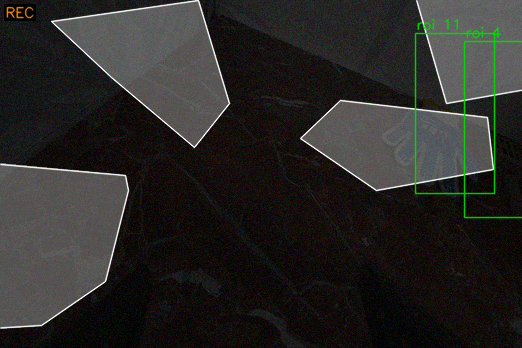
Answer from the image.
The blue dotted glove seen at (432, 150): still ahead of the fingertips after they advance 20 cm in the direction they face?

Yes

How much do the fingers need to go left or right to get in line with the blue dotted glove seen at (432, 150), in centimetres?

30.8 cm to the right

